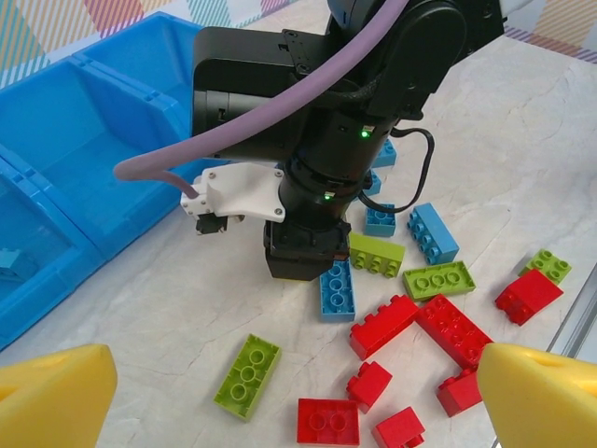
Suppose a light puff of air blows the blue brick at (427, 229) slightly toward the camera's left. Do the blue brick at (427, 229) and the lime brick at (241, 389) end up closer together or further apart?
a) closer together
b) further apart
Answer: a)
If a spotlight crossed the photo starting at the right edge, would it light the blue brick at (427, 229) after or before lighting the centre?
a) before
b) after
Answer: a)
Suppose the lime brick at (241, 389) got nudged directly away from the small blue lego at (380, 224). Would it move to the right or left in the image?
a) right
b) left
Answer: b)
